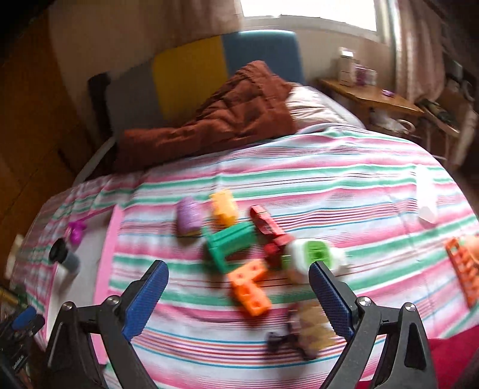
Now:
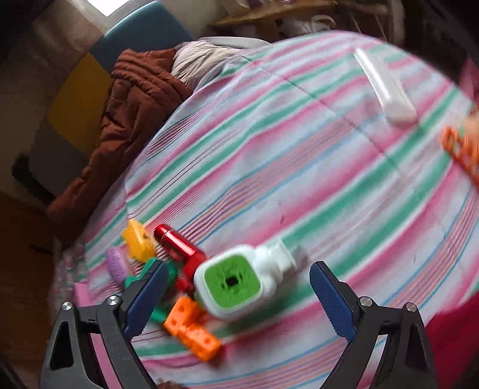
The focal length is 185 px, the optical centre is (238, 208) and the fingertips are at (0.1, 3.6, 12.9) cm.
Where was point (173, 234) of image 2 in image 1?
[269, 216]
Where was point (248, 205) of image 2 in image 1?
[323, 225]
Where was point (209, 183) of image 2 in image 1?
[300, 200]
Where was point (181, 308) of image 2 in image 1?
[253, 268]
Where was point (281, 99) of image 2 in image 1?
[362, 175]
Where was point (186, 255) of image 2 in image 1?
[277, 233]
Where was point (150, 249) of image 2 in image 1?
[235, 218]
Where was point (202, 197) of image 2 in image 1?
[292, 205]
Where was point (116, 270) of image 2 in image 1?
[188, 217]
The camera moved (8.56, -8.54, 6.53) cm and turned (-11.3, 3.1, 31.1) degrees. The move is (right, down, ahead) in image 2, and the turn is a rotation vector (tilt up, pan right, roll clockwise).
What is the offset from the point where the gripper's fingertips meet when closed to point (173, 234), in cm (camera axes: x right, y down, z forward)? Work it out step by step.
Same point in image 1: (269, 216)
Lens distortion: small
Corrected for the turn = (269, 216) rotated by (11.3, -3.1, -31.1) degrees = (250, 166)
Shift in x = 250 - 173 = 77 px
Pixels from centre = 250 - 238 = 12 px
Depth = (focal length · move right - pixels from centre · move ahead) / shift = (185 · 8.56 - 12 · 6.53) / 77 = (1583.6 - 78.36) / 77 = 1505.24 / 77 = 19.5 cm
Right of the camera ≈ -7.2 cm
Down from the camera ≈ 2.9 cm
Offset = (right, down, depth) - fingertips = (-7.2, 2.9, 19.5) - (0.1, 3.6, 12.9) = (-7.3, -0.7, 6.6) cm
Would the fingertips close on that exact spot? no
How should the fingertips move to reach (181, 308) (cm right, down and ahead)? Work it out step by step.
Same point in image 1: (253, 268)
Lens distortion: too large to triangulate
Estimated depth ≈ 15.9 cm
Right of the camera ≈ -5.7 cm
Down from the camera ≈ 10.0 cm
Offset = (right, down, depth) - fingertips = (-5.7, 10.0, 15.9) - (0.1, 3.6, 12.9) = (-5.8, 6.4, 3.0) cm
Would the fingertips close on that exact spot? no
